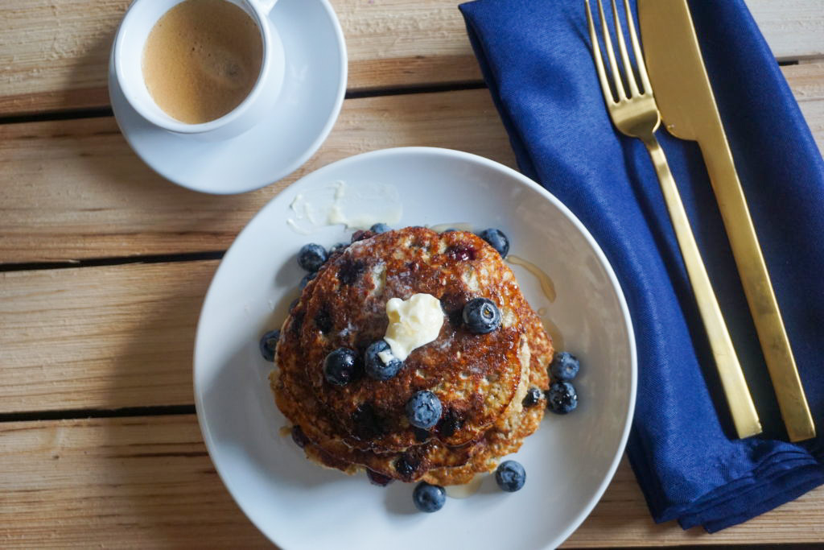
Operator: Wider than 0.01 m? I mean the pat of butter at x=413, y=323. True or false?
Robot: True.
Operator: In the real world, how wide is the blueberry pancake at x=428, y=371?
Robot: 0.122 m or so.
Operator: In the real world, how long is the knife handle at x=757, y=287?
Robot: I make the knife handle at x=757, y=287 about 0.149 m.
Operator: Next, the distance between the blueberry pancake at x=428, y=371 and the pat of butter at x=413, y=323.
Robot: Straight line: 0.029 m.
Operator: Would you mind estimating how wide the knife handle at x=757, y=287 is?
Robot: roughly 0.012 m
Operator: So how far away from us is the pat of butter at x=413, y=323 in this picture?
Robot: It's 0.341 m away.
